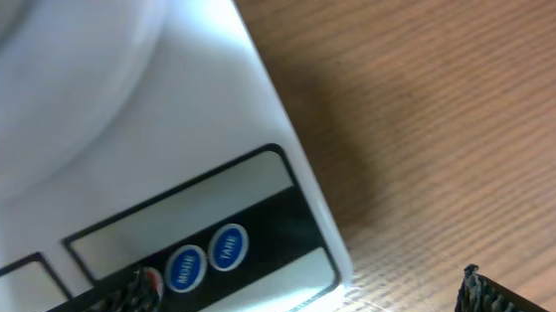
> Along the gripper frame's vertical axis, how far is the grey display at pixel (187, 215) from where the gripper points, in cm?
2.0 centimeters up.
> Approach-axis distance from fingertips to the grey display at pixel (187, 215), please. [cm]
1.1 centimeters.
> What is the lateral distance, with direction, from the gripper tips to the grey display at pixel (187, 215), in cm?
3.6 centimeters left.
